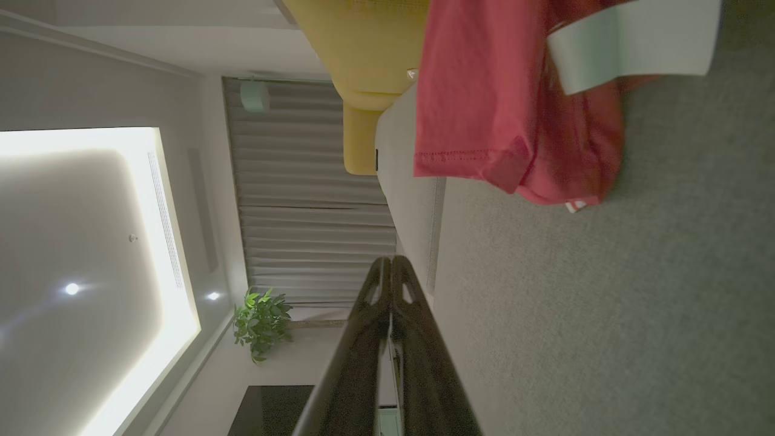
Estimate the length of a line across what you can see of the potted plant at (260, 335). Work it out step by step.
True size ≈ 79.1 cm
Edge pixels: (259, 362), (264, 293)
Apparent size = √((264 − 259)² + (362 − 293)²) = 69 px
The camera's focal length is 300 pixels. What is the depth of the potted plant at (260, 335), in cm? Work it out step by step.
Depth = focal length × true size / apparent size = 300 × 79.1 / 69 = 343.9 cm
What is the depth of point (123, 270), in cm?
243.8
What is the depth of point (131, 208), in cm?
249.1
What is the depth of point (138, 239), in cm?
260.0
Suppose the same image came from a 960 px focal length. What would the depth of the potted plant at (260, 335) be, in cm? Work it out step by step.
Depth = focal length × true size / apparent size = 960 × 79.1 / 69 = 1100.5 cm
